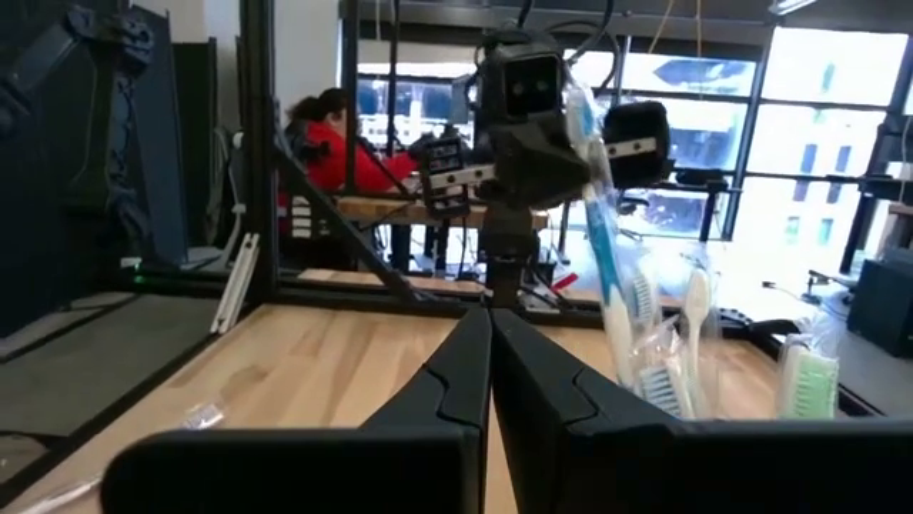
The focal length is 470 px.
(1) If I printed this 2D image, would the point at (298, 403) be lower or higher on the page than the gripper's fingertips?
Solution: lower
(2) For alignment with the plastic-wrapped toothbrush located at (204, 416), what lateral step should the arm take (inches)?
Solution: left 9.4 inches
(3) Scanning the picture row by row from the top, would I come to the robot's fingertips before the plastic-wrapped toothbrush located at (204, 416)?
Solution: yes
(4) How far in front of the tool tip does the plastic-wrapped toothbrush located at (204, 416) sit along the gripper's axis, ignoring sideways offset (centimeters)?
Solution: around 24.8 centimeters
